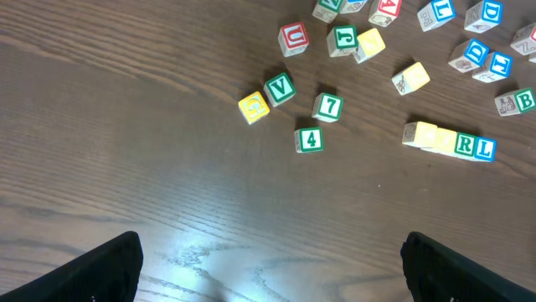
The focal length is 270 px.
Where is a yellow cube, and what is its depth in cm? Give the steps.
Position in the image: (252, 105)
Edges: (247, 96), (259, 118)
Span in the image = √((259 − 247)² + (118 − 96)²) = 25 px
True span ≈ 3.1 cm
Distance from the camera = focal length × true span / span in the image = 270 × 3.1 / 25 = 33.5 cm
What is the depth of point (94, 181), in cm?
35.0
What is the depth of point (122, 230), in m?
0.353
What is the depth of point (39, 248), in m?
0.343
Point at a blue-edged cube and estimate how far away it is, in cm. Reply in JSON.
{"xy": [484, 13], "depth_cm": 37.6}
